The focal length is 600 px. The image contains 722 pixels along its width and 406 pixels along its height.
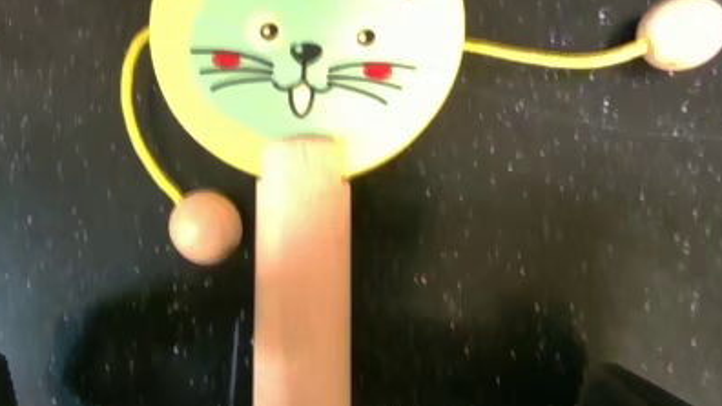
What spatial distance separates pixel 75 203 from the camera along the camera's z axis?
0.102m

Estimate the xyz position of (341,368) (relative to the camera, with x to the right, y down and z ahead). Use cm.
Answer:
(-0.3, 2.5, 9.1)

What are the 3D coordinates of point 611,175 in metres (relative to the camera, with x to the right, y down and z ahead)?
(0.041, -0.005, 0.105)

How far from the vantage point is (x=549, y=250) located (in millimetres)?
104

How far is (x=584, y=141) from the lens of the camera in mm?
104

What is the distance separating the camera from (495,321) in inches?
4.08

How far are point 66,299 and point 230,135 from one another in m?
0.043

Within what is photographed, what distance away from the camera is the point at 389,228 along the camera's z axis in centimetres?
10.3

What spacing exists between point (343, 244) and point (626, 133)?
5.1 cm

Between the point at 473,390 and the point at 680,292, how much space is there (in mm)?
38

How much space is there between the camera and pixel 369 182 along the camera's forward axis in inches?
4.04

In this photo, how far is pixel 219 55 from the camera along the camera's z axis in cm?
9.3

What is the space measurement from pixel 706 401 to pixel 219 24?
10.1cm

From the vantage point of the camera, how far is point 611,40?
0.104 metres

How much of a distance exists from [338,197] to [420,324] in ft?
0.090

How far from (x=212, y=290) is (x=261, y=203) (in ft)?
0.069

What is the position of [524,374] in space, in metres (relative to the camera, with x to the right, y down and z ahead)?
(0.027, 0.028, 0.104)

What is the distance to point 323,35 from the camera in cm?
9.4
